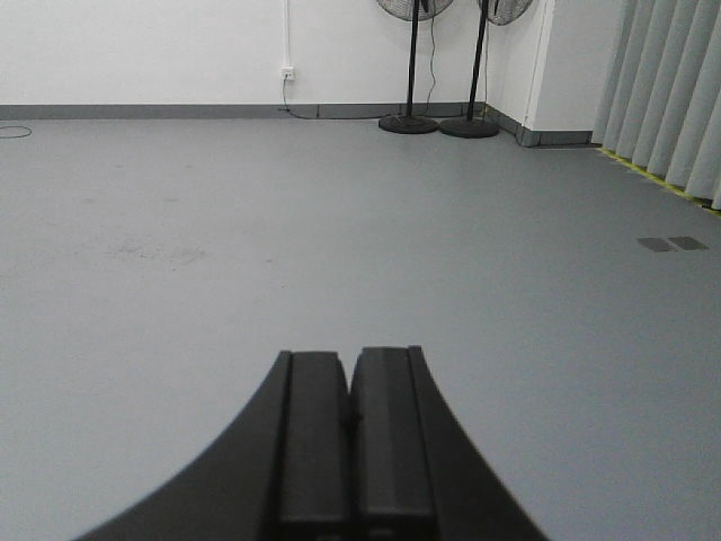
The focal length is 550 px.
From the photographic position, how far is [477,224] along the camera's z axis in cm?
227.9

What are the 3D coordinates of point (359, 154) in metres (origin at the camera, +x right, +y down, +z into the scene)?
(0.067, -0.493, 3.028)

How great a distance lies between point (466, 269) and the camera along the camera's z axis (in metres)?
1.95

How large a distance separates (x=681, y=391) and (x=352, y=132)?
2.38m

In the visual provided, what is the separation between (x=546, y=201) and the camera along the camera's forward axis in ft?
8.28

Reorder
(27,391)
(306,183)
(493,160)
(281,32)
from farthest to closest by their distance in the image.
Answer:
(281,32) > (493,160) > (306,183) > (27,391)

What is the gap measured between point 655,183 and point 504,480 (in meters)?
2.15

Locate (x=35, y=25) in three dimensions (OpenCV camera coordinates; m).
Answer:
(-1.786, -1.260, 3.206)

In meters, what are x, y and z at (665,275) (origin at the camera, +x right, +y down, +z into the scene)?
(1.112, 0.106, 1.965)

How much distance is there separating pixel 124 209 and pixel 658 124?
2509mm

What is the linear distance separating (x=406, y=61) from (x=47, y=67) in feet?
7.13

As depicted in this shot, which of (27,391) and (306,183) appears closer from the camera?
(27,391)

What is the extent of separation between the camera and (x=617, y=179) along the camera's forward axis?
2784mm

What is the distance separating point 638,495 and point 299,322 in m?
0.93

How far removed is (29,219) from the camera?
2.20 m

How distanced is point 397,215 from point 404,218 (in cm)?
3.9

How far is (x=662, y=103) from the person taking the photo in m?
2.68

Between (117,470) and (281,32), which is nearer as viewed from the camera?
(117,470)

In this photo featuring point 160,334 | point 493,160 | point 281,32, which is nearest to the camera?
point 160,334

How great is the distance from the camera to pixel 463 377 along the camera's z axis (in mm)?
1448

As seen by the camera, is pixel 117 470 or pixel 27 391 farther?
pixel 27 391

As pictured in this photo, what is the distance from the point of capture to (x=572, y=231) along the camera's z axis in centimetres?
225.2

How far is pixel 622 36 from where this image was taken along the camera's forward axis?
2.92 meters
